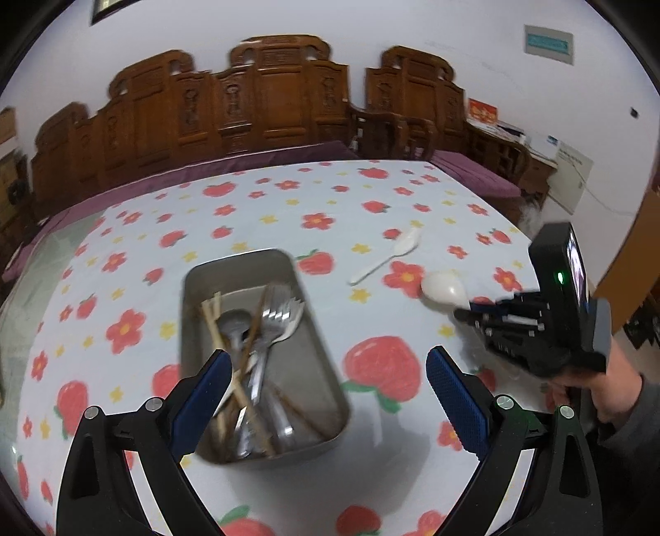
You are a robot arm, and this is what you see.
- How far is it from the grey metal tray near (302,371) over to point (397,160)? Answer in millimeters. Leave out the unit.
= 701
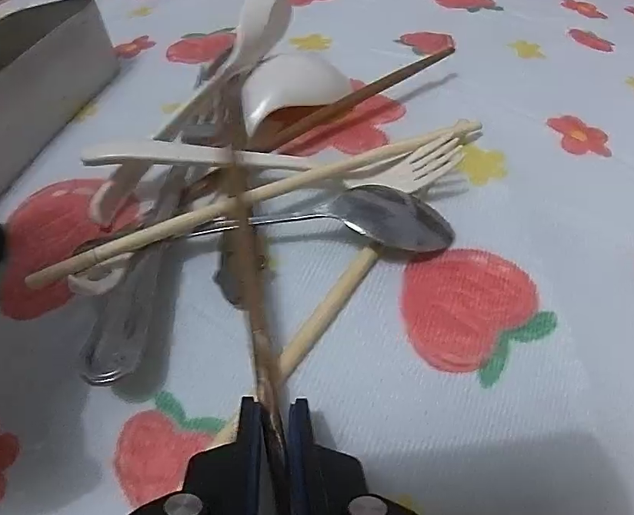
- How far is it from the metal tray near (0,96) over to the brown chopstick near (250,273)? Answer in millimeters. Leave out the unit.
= 164
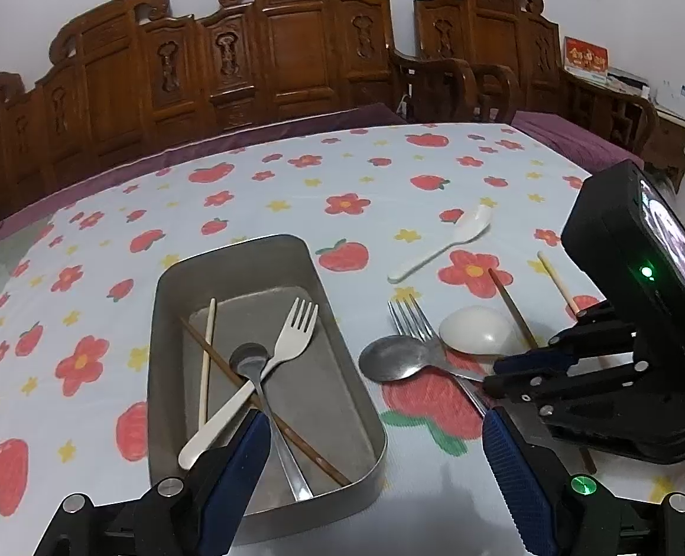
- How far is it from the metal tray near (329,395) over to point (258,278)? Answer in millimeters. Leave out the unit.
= 126
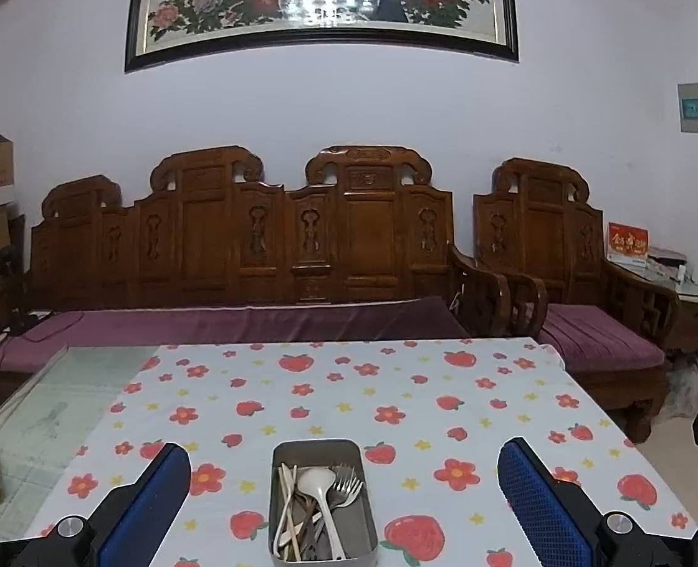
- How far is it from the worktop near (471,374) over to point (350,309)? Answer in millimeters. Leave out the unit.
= 740
